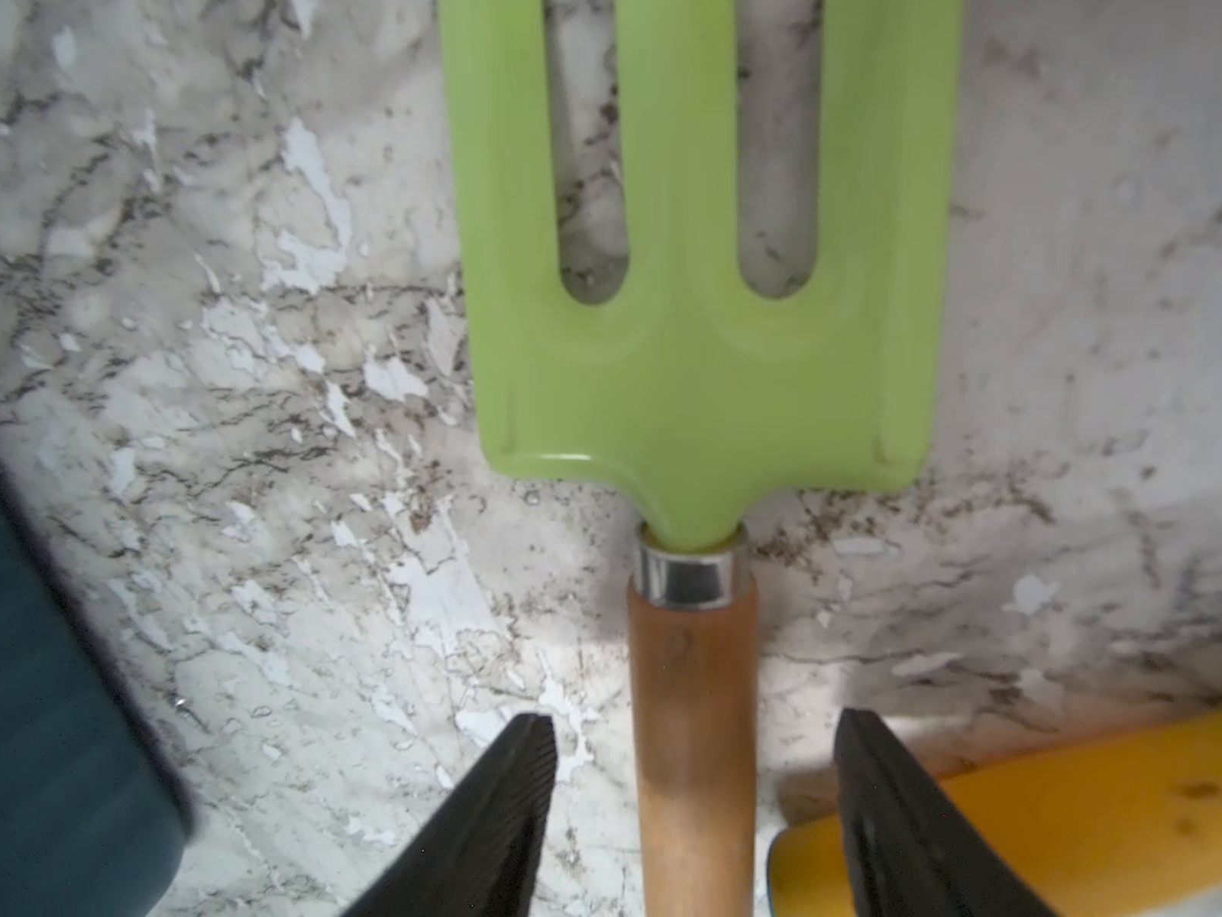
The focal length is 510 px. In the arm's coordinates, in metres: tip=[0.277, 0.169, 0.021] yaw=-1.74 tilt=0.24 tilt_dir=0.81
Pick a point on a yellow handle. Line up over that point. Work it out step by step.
Yellow handle: pixel (1136, 819)
Going straight down, the gripper lands at: (717, 692)
Offset right in the image ≈ 0.067 m
Offset up in the image ≈ 0.004 m
Image right, in the arm's axes = (cos(yaw), sin(yaw)) = (cos(-1.74), sin(-1.74)) = (-0.168, -0.986)
Image up, in the arm's axes = (-sin(yaw), cos(yaw)) = (0.986, -0.168)
Move = offset right × image right + offset up × image up = 0.067 × (-0.168, -0.986) + 0.004 × (0.986, -0.168) = (-0.007, -0.067) m
Target = tip + move = (0.277, 0.169) + (-0.007, -0.067) = (0.270, 0.102) m
Distance to move = √((-0.007)² + (-0.067)²) = 0.067 m
Lined up to begin with (within 0.02 m)? 0.067 ≥ 0.02, so no
